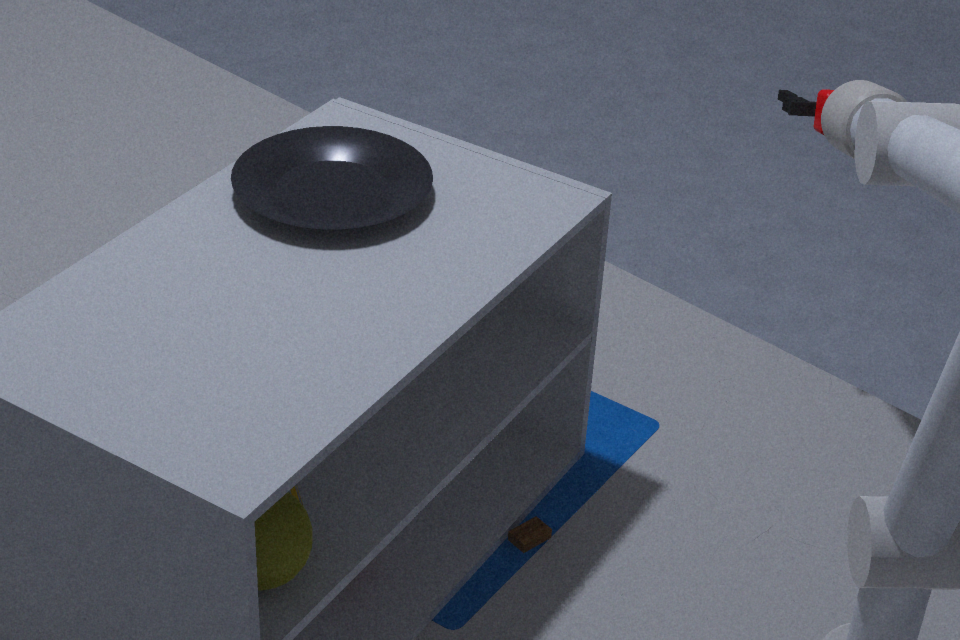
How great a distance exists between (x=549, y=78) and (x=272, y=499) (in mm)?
2508

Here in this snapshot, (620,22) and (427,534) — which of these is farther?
(620,22)

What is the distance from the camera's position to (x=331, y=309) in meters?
1.206

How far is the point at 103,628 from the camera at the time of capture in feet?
3.873

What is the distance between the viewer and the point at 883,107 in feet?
4.225

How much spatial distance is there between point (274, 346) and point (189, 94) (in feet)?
3.189

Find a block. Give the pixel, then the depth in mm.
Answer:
[529, 534], 1417 mm

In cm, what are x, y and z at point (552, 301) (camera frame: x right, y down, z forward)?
(6.4, -1.6, 144.0)

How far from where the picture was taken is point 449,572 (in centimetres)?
137.6

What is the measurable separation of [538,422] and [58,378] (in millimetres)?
530

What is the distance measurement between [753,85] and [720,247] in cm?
65.7

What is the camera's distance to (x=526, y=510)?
56.94 inches

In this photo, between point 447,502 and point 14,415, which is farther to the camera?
point 447,502

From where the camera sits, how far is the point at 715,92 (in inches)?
135.26

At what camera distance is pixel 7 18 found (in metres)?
2.214

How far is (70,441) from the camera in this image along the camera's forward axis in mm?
1083

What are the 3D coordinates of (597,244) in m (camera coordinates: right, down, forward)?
(0.100, -0.064, 1.380)

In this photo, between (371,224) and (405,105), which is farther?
(405,105)
